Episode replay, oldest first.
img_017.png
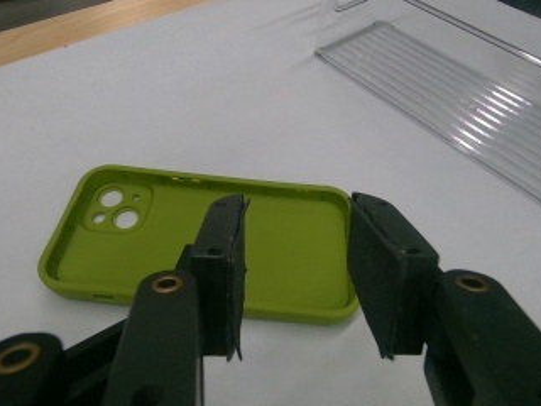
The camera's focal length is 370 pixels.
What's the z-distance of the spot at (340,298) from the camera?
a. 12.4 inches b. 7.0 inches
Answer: b.
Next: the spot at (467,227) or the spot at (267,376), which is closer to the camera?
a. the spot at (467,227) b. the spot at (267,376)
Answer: b.
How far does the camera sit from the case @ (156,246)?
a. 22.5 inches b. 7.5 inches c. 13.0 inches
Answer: b.
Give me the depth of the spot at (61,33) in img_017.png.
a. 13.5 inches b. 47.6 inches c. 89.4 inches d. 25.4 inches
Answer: a.
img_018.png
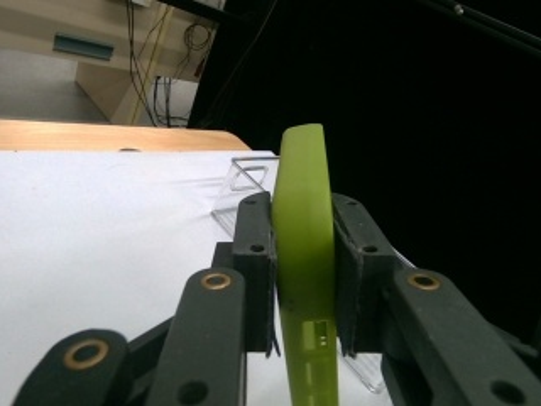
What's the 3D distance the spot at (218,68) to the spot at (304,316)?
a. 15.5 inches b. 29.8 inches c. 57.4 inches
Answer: c.
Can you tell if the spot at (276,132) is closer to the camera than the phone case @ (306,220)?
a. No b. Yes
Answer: a.
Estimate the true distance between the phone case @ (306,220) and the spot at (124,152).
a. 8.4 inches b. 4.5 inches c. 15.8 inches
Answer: c.
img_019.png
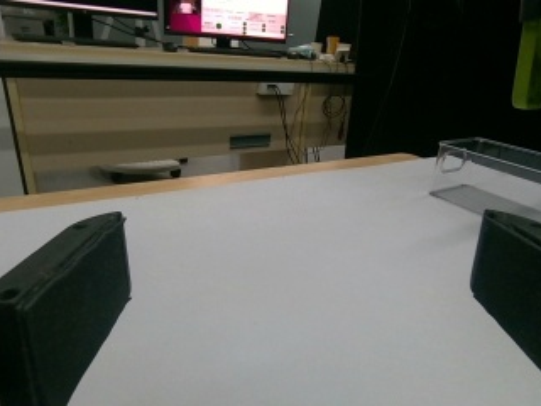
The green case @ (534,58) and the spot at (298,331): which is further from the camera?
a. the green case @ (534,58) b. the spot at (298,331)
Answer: a.
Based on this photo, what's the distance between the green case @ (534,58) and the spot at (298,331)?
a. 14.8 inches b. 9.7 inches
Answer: a.
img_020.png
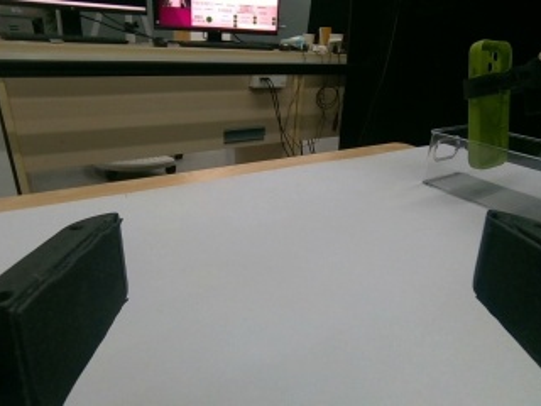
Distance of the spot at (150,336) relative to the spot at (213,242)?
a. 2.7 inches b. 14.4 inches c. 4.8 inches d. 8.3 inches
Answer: c.
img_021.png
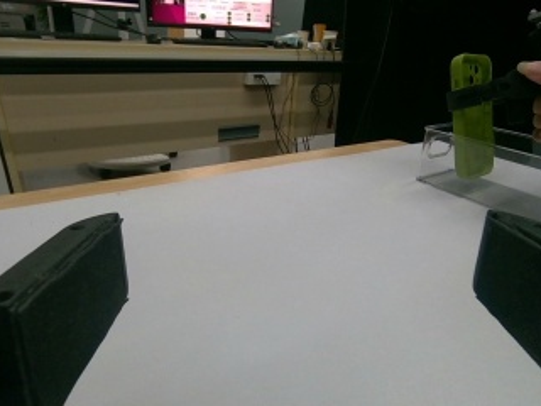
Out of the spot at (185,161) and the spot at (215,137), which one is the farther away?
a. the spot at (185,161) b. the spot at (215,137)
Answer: a.
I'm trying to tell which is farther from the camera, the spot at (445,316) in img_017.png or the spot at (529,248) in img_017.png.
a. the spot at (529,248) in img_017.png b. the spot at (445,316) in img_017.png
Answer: a.
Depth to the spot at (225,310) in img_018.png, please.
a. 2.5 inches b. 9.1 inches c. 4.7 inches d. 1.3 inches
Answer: a.
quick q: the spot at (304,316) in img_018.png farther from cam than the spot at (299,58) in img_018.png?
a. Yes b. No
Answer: b.
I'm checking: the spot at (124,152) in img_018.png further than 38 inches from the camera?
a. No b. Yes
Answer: a.
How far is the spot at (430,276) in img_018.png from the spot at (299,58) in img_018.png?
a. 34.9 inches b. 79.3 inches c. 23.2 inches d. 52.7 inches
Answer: d.
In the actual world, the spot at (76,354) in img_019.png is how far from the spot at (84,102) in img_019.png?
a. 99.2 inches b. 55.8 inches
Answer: b.
